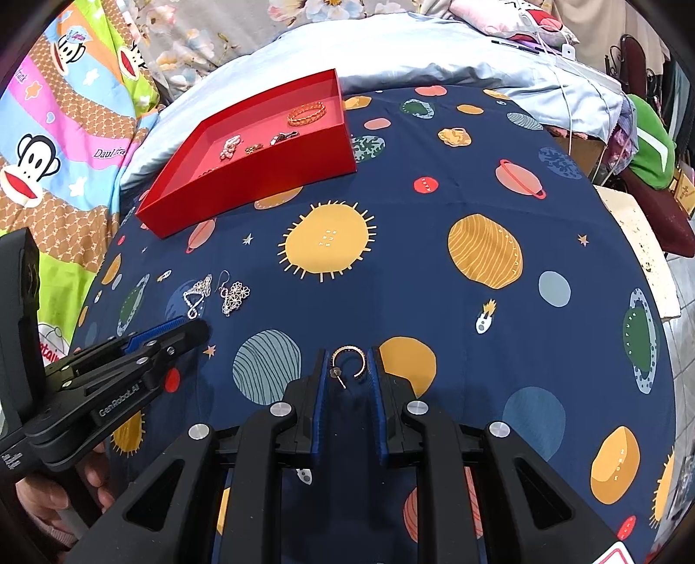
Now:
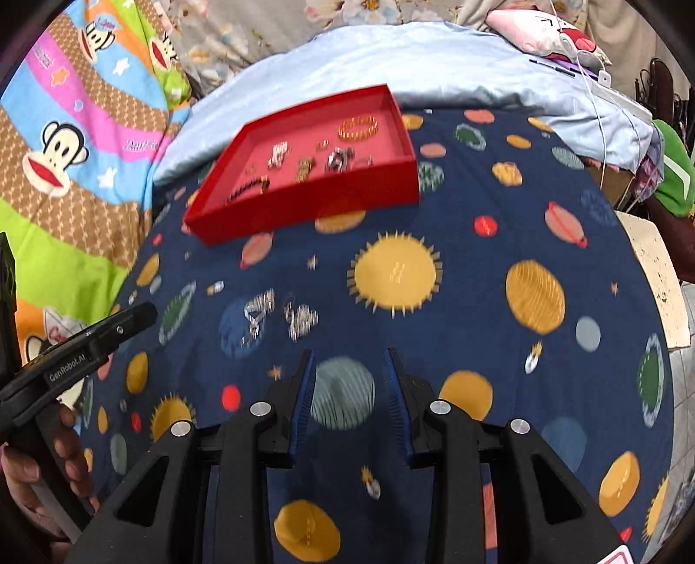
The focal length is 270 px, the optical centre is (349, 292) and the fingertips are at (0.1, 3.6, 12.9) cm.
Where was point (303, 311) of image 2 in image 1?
[236, 289]
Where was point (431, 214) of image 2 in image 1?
[367, 180]
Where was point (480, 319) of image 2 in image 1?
[418, 277]
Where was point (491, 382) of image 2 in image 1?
[434, 347]
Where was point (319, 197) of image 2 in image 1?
[256, 175]
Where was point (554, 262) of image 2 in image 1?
[506, 215]
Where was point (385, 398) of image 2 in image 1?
[312, 370]
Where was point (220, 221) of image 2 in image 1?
[168, 210]
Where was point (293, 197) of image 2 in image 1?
[231, 178]
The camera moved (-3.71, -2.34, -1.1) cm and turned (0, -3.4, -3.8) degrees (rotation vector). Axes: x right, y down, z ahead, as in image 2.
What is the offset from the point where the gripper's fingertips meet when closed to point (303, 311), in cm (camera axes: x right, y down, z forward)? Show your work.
In image 1: (236, 289)
Lens distortion: too large to triangulate
Depth by eye: about 20.4 cm
Right of the camera = (x - centre x) * depth / focal length = (303 - 349) * 20.4 / 270 = -3.5 cm
Down from the camera = (y - centre y) * depth / focal length = (311 - 292) * 20.4 / 270 = 1.4 cm
Offset = (right, down, depth) - fingertips = (-3.5, 1.4, 20.4) - (0.1, 3.6, 12.9) = (-3.6, -2.2, 7.5) cm
Between the fingers? no
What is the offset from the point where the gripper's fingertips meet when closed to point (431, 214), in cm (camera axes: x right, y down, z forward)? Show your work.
In image 1: (367, 180)
Lens distortion: too large to triangulate
Depth by eye: about 21.9 cm
Right of the camera: about 7.2 cm
Down from the camera: about -6.7 cm
Offset = (right, down, depth) - fingertips = (7.2, -6.7, 21.9) - (0.1, 3.6, 12.9) = (7.1, -10.3, 9.0) cm
Between the fingers? no
